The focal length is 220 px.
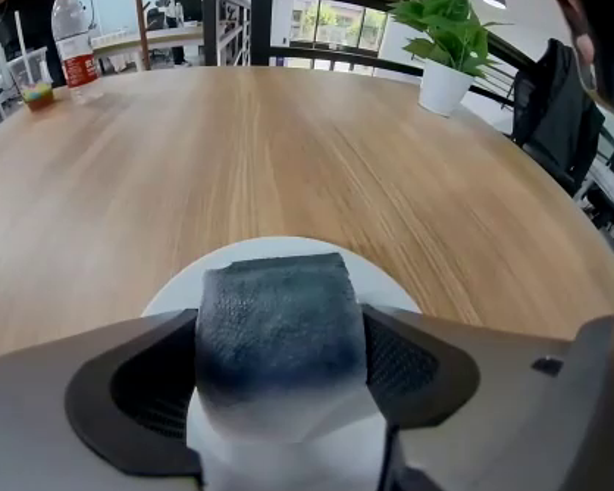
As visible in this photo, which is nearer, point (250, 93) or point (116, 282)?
point (116, 282)

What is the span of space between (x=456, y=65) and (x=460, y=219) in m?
0.339

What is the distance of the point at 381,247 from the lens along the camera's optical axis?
15.7 cm

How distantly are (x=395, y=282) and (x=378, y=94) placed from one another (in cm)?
42.1

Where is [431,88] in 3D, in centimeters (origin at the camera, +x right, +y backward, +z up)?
(25.6, -34.4, 29.2)

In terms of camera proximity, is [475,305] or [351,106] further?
[351,106]

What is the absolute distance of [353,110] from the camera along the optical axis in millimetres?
300

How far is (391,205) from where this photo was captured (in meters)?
0.185

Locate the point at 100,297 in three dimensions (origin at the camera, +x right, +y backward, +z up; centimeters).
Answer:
(-11.7, -9.8, -3.6)

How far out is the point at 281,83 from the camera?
341 mm

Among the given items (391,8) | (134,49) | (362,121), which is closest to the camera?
(362,121)

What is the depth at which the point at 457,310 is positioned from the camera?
0.137 meters

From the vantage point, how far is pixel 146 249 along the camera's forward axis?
0.121 meters

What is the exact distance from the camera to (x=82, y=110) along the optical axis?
8.17 inches

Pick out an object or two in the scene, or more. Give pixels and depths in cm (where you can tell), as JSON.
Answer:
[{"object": "small round white plate", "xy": [182, 287], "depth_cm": 10.9}, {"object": "red-labelled bottle", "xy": [72, 30]}]

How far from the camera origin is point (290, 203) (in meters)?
0.167

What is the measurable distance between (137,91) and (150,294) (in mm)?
394

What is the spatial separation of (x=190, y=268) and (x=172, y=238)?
32mm
